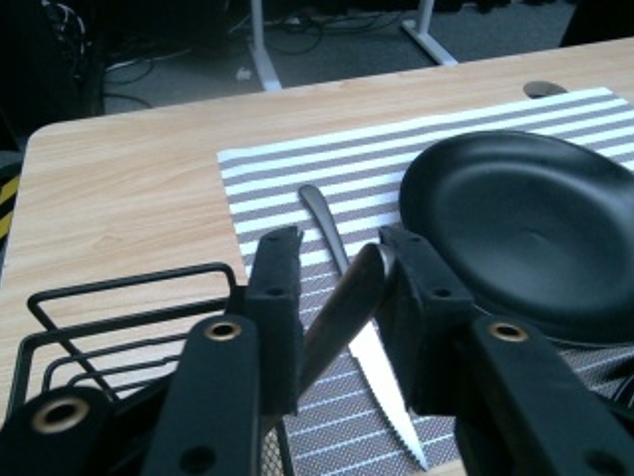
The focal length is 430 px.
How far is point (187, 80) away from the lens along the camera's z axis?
1.644 meters

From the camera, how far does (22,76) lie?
46.66 inches

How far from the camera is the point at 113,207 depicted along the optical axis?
354 millimetres

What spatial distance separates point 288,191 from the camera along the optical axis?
0.372m

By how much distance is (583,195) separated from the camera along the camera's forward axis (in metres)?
0.370

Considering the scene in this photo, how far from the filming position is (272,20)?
1977mm

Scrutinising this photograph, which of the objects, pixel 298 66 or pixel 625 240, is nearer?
pixel 625 240

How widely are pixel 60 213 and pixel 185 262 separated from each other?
0.124m

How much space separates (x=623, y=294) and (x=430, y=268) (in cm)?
29.3

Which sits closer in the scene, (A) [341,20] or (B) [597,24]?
(B) [597,24]

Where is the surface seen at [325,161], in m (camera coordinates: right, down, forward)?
(0.008, -0.071, 0.400)

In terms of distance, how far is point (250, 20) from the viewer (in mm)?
1768

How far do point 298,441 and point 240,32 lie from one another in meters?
1.869

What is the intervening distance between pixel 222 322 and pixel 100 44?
1.870 m

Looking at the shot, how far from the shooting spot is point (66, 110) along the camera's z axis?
1298 millimetres

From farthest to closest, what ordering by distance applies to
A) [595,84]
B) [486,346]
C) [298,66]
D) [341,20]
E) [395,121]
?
1. [341,20]
2. [298,66]
3. [595,84]
4. [395,121]
5. [486,346]

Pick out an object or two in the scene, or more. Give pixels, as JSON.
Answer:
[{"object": "metal handle", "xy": [343, 306]}]

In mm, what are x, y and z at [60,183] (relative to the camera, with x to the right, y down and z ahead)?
(-228, -48, 370)
